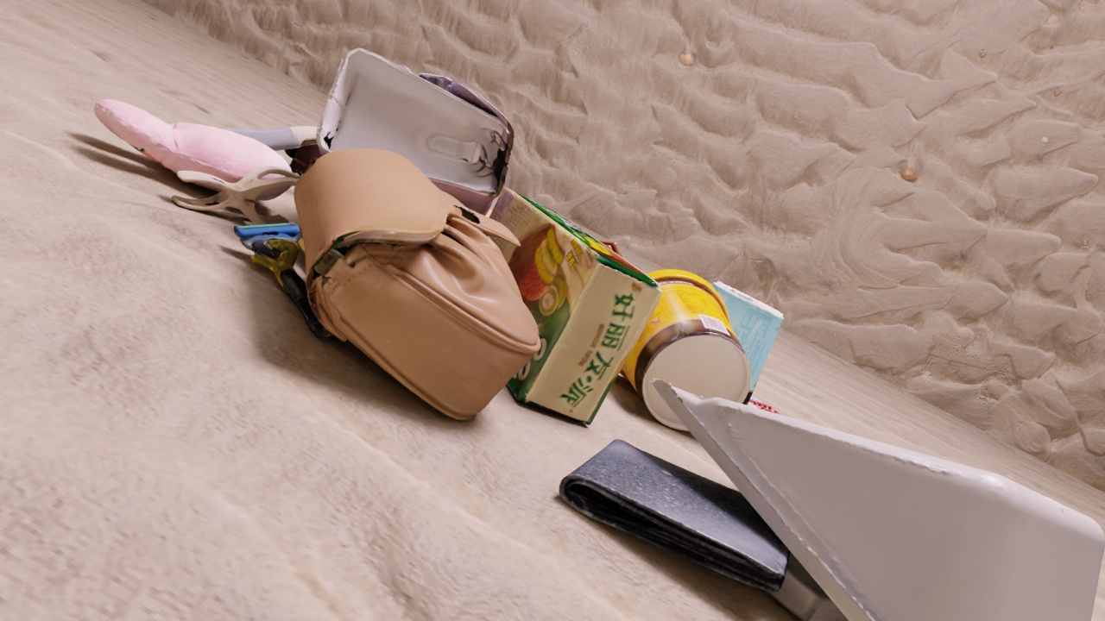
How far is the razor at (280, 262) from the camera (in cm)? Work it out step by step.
Edges: (256, 224), (331, 337)
Real size across the line of sight: about 8.8 cm
Apparent size = sqrt((331 - 256)^2 + (337 - 224)^2) = 136 px
Focal length: about 790 px
Distance = focal length * real size / apparent size = 790 * 8.8 / 136 = 51.1 cm
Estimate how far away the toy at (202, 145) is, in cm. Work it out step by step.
Edges: (96, 116), (289, 167)
Real size across the line of sight: about 16.8 cm
Apparent size = sqrt((289 - 96)^2 + (167 - 116)^2) = 200 px
Distance = focal length * real size / apparent size = 790 * 16.8 / 200 = 66.4 cm
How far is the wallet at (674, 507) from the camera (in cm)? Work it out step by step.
Edges: (567, 475), (786, 572)
Real size across the line of sight: about 13.2 cm
Apparent size = sqrt((786 - 567)^2 + (572 - 475)^2) = 240 px
Distance = focal length * real size / apparent size = 790 * 13.2 / 240 = 43.5 cm
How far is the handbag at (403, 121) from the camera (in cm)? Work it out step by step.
Edges: (328, 94), (507, 166)
Real size across the line of sight: about 16.5 cm
Apparent size = sqrt((507 - 328)^2 + (166 - 94)^2) = 193 px
Distance = focal length * real size / apparent size = 790 * 16.5 / 193 = 67.5 cm
